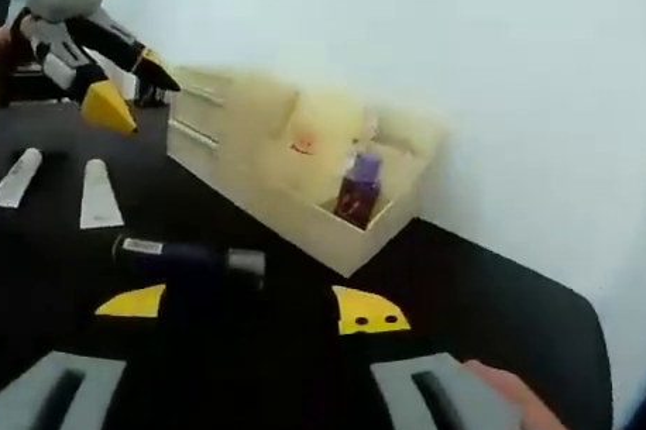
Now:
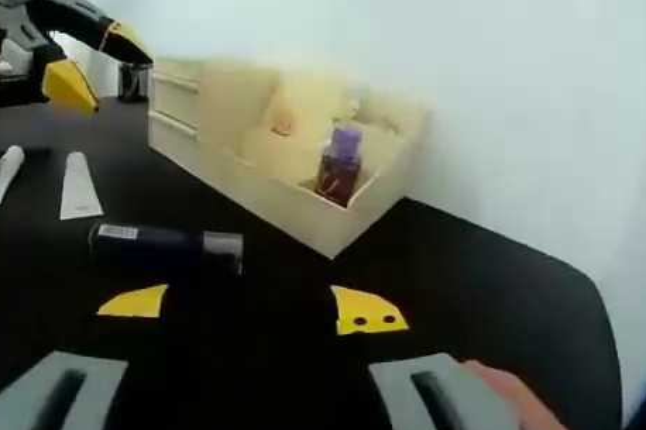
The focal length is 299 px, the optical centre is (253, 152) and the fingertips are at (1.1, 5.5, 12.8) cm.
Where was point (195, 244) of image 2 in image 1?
[219, 261]
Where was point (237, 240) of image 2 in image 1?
[260, 258]
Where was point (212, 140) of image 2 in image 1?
[231, 153]
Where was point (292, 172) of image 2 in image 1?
[311, 192]
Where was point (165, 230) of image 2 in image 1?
[188, 246]
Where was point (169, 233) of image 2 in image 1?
[193, 249]
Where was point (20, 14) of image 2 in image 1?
[61, 31]
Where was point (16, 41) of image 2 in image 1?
[61, 58]
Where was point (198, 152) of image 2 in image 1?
[216, 165]
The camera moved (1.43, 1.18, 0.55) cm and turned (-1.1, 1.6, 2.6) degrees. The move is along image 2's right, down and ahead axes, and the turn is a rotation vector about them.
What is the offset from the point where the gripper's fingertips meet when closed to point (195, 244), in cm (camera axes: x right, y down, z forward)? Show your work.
In image 1: (219, 261)
Lens distortion: small
Without the rotation = (219, 261) rotated by (1.1, -1.6, -2.6) degrees = (216, 257)
Disparity in x = 216 - 195 = 21 px
Pixels from centre = 216 - 253 = -37 px
Depth = (focal length * move right - pixels from centre * move ahead) / disparity = (299 * 1.43 - (-37) * 0.55) / 21 = (427.57 - (-20.35)) / 21 = 447.92 / 21 = 21.3 cm
Right of the camera ~ -4.3 cm
Down from the camera ~ 6.9 cm
Offset = (right, down, depth) - fingertips = (-4.3, 6.9, 21.3) - (1.1, 5.5, 12.8) = (-5.4, 1.4, 8.5) cm
Would closing now pinch that exact spot? no
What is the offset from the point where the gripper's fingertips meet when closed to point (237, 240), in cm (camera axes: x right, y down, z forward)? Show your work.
In image 1: (260, 258)
Lens distortion: small
Without the rotation = (260, 258) rotated by (1.1, -1.6, -2.6) degrees = (256, 251)
Disparity in x = 256 - 237 = 19 px
Pixels from centre = 256 - 253 = 3 px
Depth = (focal length * move right - pixels from centre * move ahead) / disparity = (299 * 1.43 - 3 * 0.55) / 19 = (427.57 - 1.65) / 19 = 425.92 / 19 = 22.4 cm
Right of the camera ~ -1.2 cm
Down from the camera ~ 6.8 cm
Offset = (right, down, depth) - fingertips = (-1.2, 6.8, 22.4) - (1.1, 5.5, 12.8) = (-2.3, 1.3, 9.6) cm
Would closing now pinch that exact spot? no
